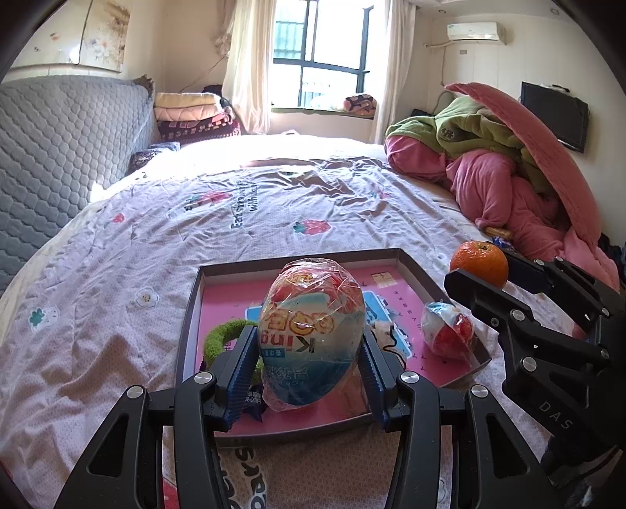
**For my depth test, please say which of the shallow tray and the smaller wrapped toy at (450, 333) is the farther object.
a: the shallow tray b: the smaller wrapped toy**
a

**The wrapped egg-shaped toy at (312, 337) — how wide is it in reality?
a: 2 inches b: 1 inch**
a

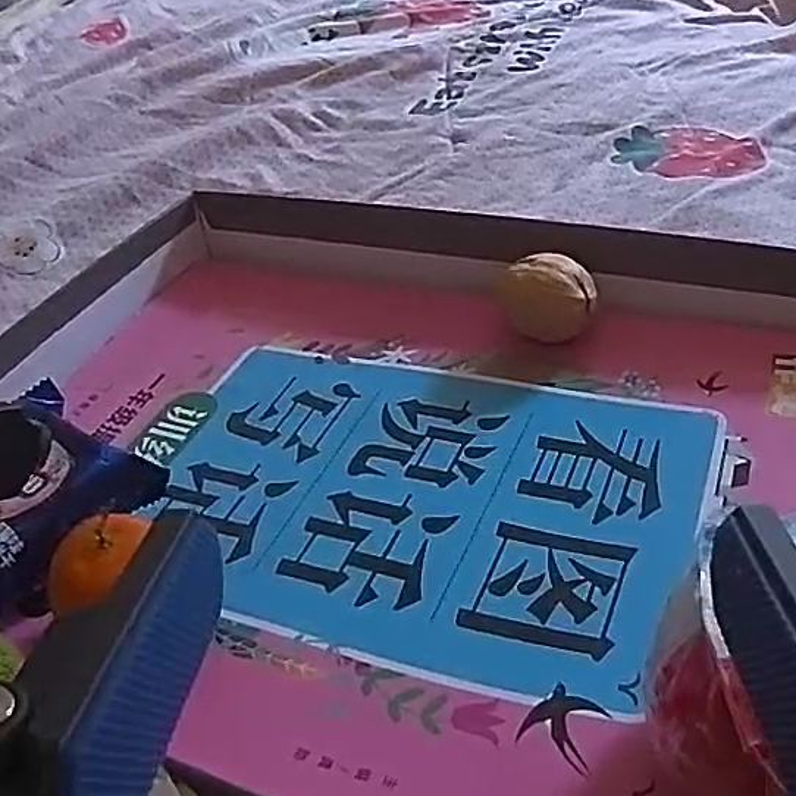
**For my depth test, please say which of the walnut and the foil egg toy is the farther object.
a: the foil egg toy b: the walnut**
b

